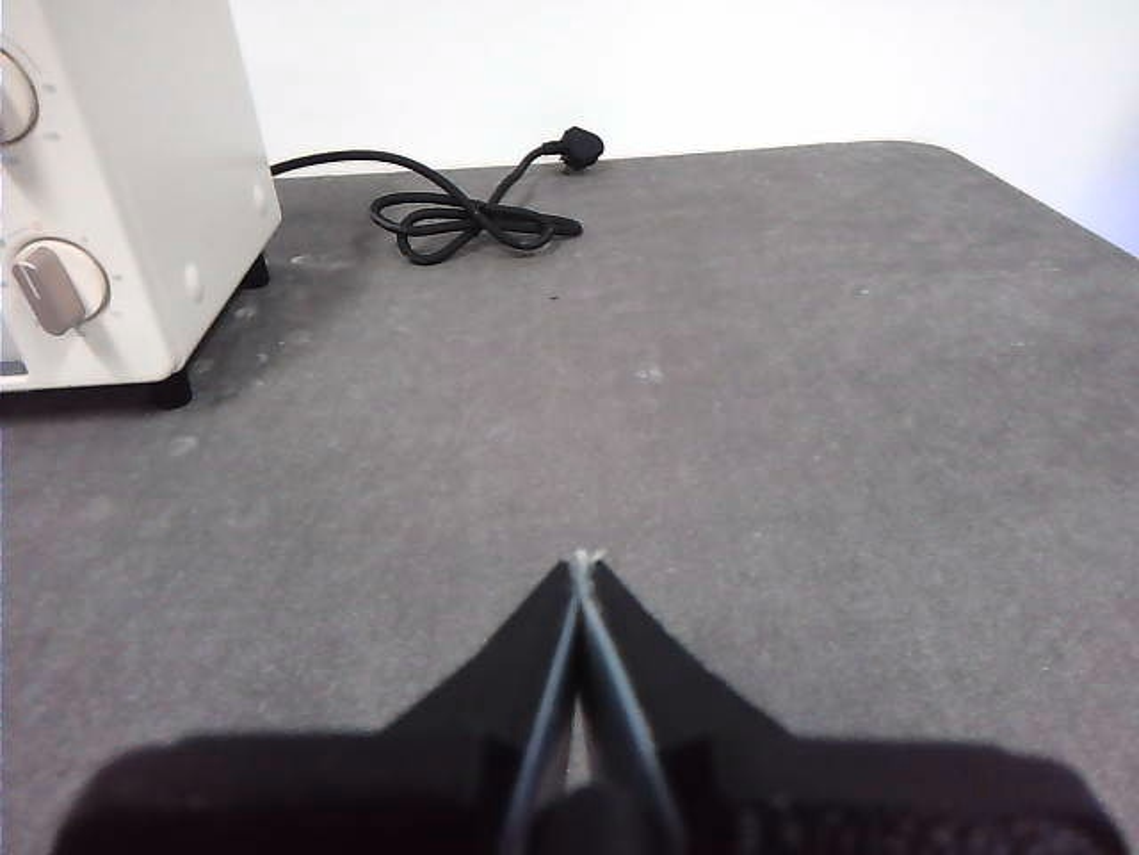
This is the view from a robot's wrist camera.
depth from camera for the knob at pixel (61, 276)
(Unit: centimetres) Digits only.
33
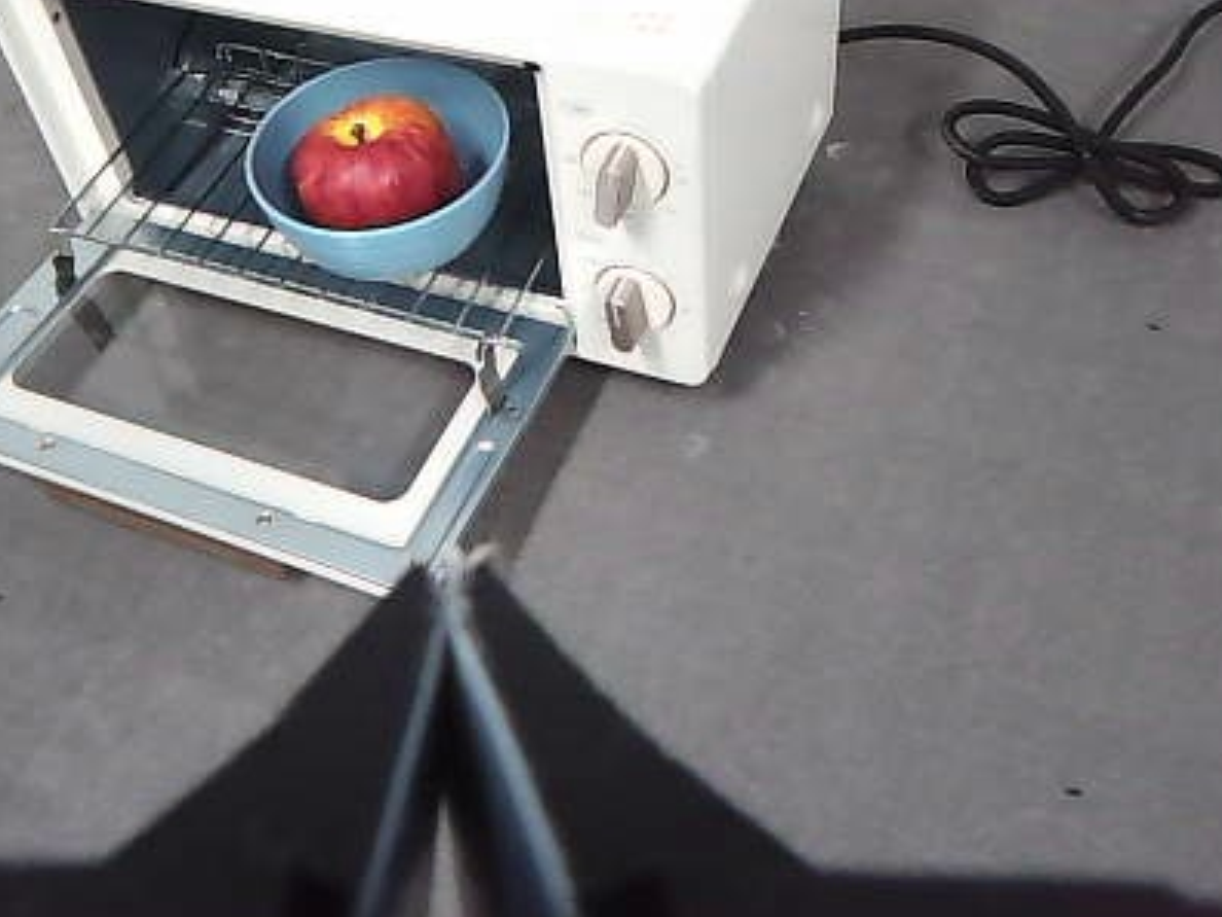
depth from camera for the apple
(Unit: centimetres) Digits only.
59
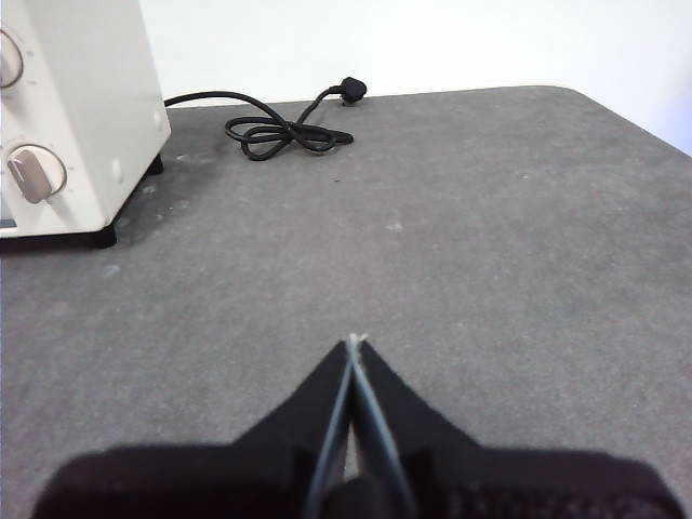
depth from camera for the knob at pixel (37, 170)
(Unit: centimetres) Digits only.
33
